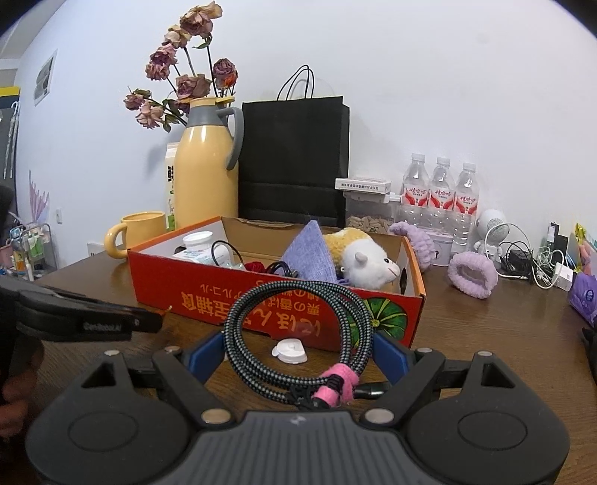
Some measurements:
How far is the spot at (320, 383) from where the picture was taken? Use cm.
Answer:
10.9 cm
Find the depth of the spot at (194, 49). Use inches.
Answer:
24.8 in
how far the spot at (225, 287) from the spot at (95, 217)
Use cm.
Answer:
117.2 cm
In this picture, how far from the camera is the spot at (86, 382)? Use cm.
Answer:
6.0 cm
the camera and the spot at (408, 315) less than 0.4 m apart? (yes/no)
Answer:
Yes
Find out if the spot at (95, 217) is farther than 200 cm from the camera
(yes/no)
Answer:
No
